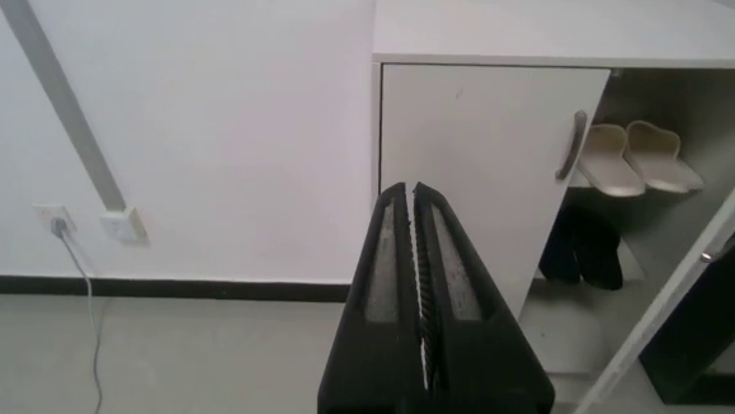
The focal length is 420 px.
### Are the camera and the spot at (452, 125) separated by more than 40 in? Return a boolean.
false

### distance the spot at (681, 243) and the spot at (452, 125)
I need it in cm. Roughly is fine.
It comes to 43 cm.

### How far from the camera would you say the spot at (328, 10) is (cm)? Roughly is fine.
I'd estimate 61 cm.

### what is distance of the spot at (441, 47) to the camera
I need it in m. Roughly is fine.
I'd estimate 0.40 m.

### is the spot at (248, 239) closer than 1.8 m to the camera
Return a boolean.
true

